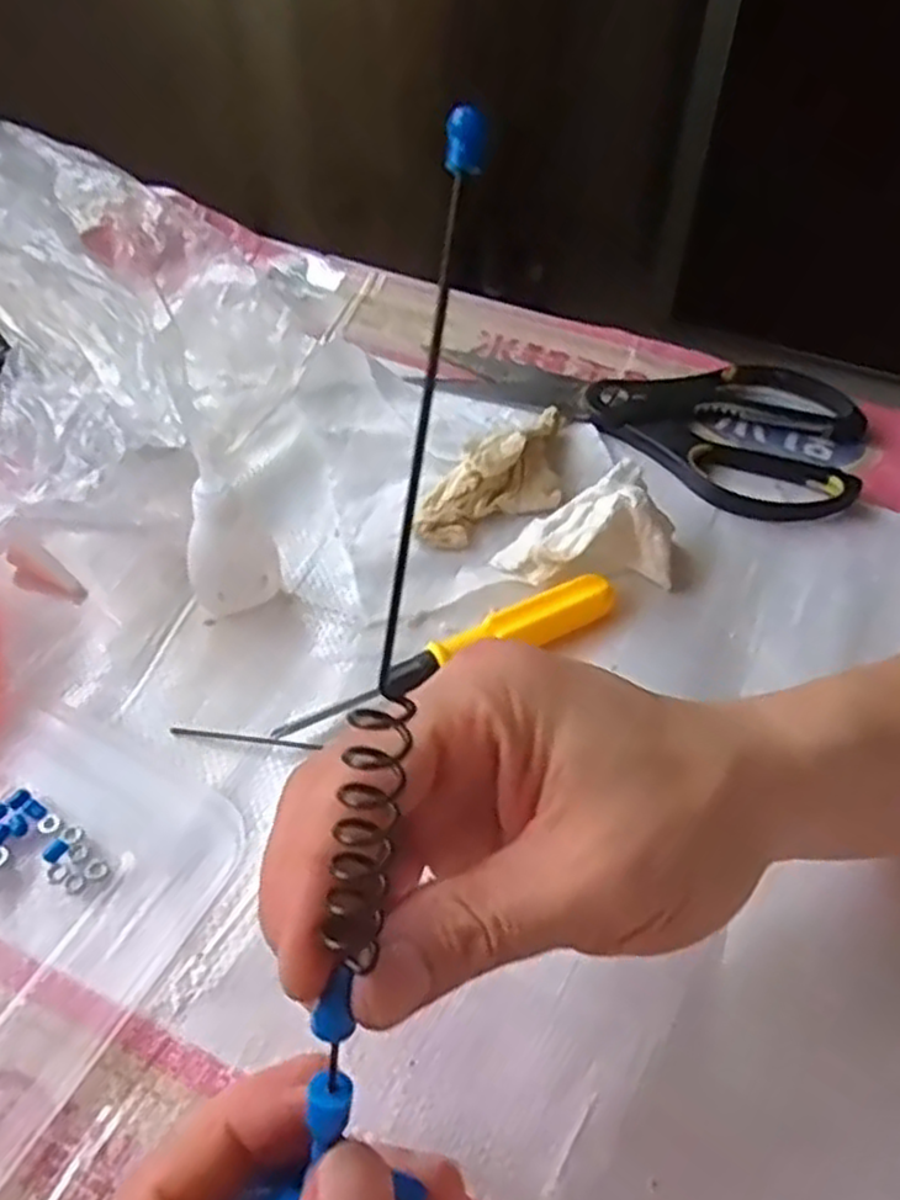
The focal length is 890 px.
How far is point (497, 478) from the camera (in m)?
0.39
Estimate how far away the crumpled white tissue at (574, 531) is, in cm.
37.5
